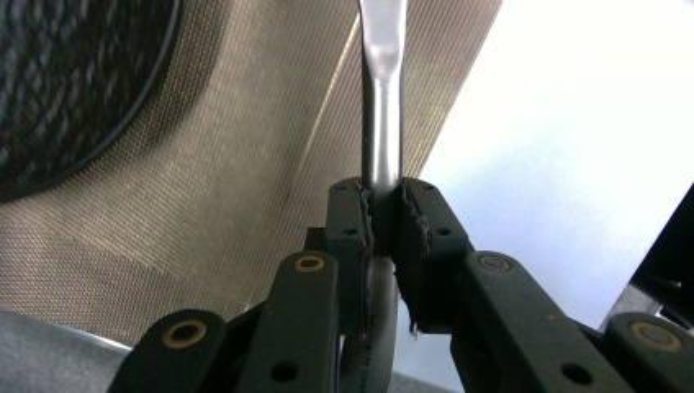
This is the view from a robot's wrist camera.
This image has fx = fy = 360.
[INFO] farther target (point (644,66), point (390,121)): point (644,66)
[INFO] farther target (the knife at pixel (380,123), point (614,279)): point (614,279)
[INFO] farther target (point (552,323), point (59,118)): point (59,118)
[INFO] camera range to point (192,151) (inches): 6.1
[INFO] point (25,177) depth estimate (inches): 5.5
